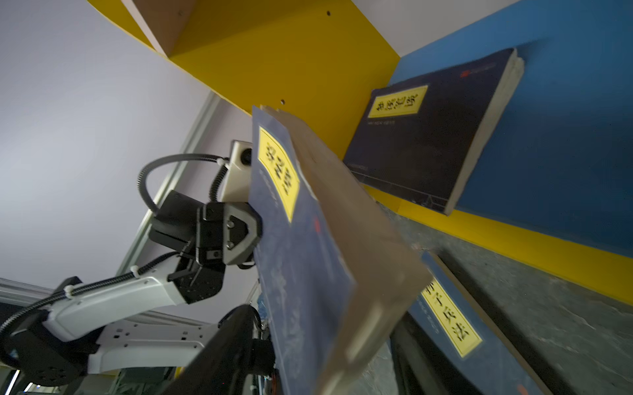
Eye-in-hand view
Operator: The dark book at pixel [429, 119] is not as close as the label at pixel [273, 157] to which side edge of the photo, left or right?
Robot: Left
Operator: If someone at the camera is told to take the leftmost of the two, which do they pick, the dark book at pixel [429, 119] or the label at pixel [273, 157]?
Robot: The label
